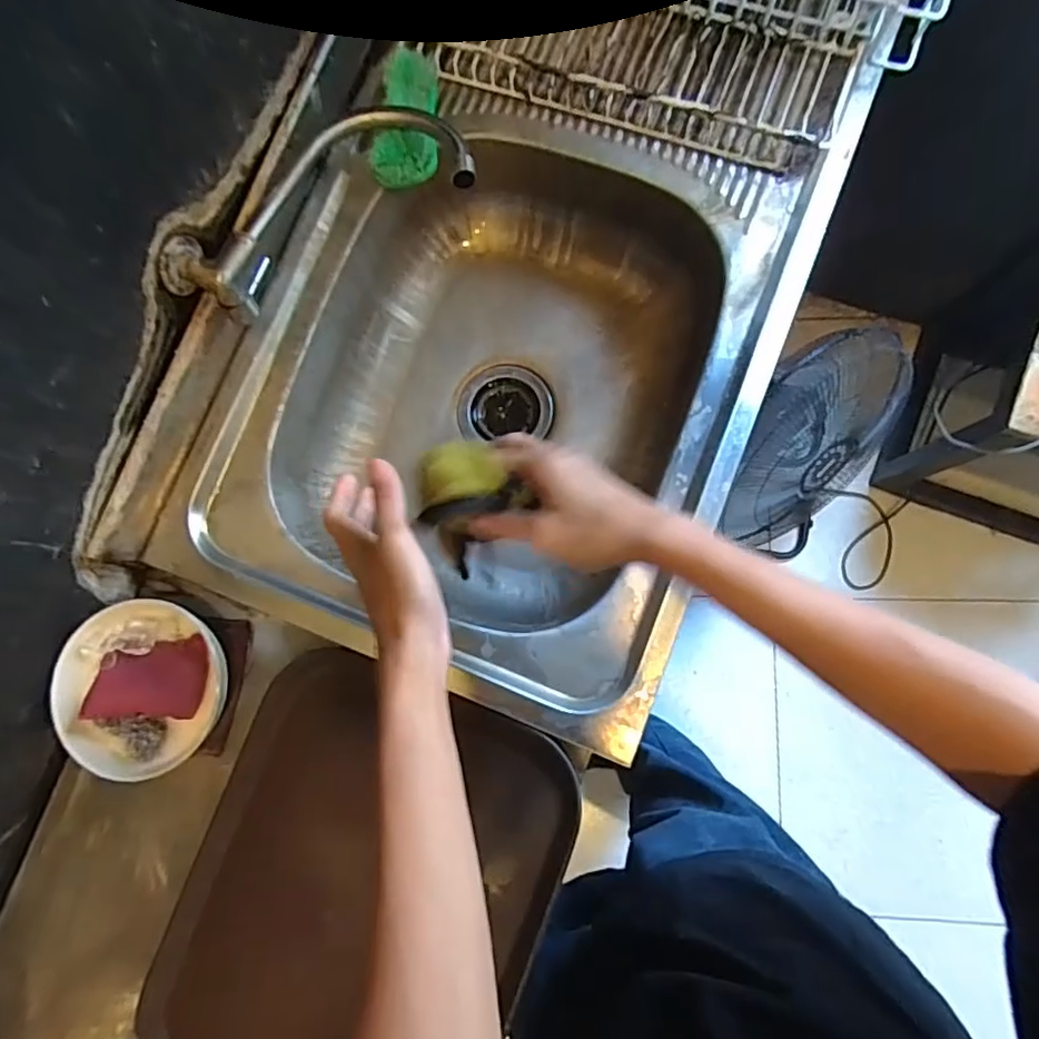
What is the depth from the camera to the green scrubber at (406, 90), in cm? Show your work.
Edges: (405, 47), (403, 189)
Physical size across the view ≈ 13.9 cm
Apparent size = sqrt((405 - 403)^2 + (189 - 47)^2) = 142 px
Focal length ≈ 630 px
Distance from the camera = focal length * physical size / apparent size = 630 * 13.9 / 142 = 61.7 cm
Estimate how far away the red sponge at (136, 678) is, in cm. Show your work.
Edges: (93, 680), (208, 675)
Physical size across the view ≈ 10.0 cm
Apparent size = sqrt((208 - 93)^2 + (680 - 675)^2) = 115 px
Distance from the camera = focal length * physical size / apparent size = 630 * 10.0 / 115 = 54.8 cm
